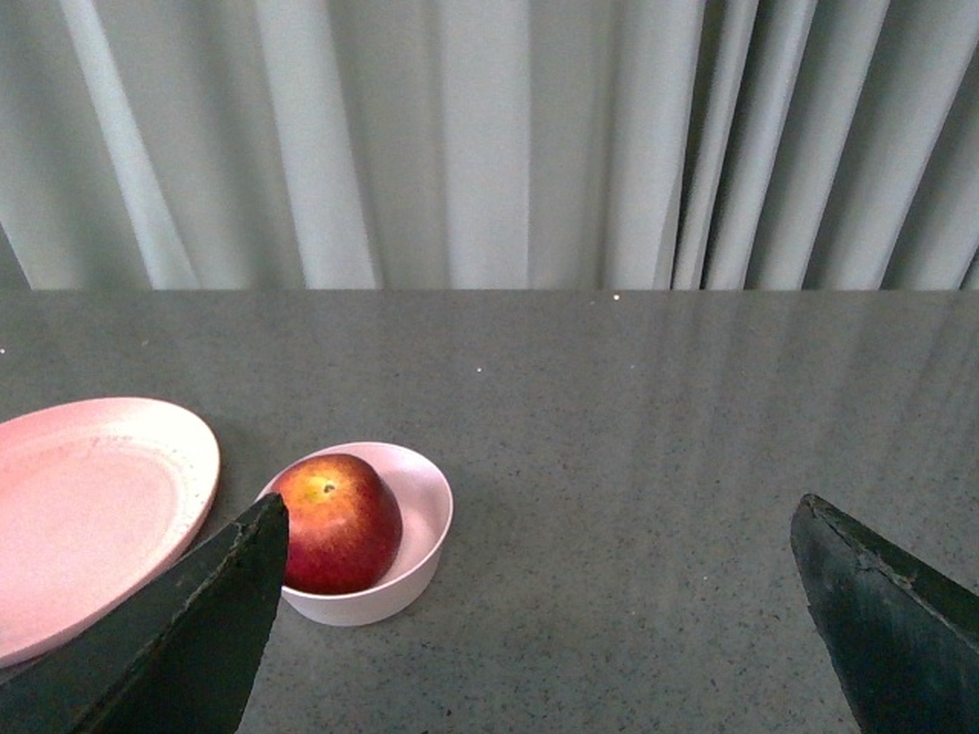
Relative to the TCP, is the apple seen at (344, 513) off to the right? no
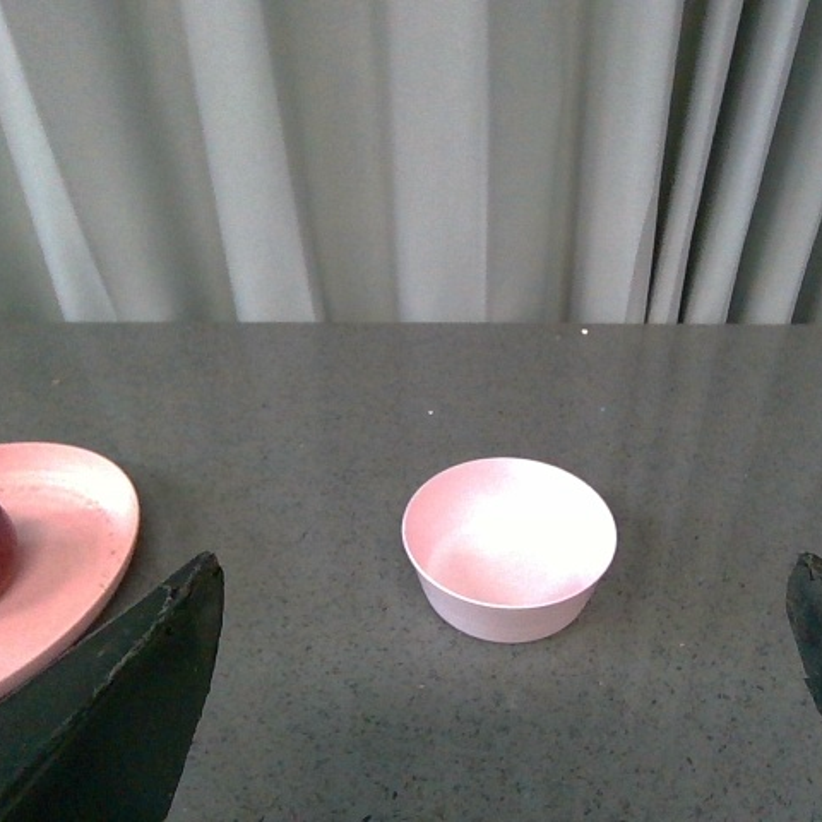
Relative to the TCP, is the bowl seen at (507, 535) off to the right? yes
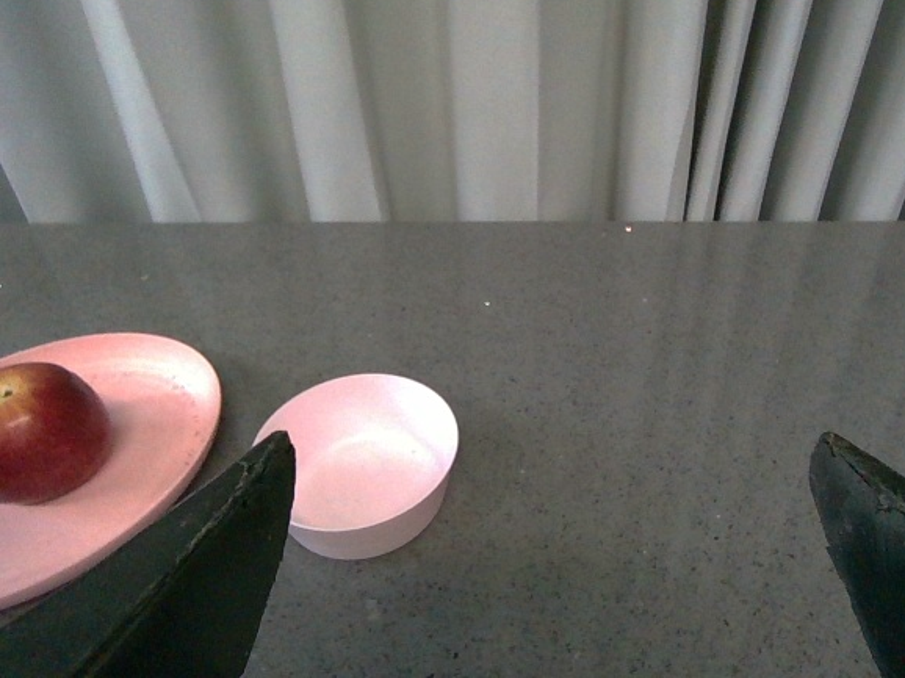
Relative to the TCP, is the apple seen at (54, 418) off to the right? no
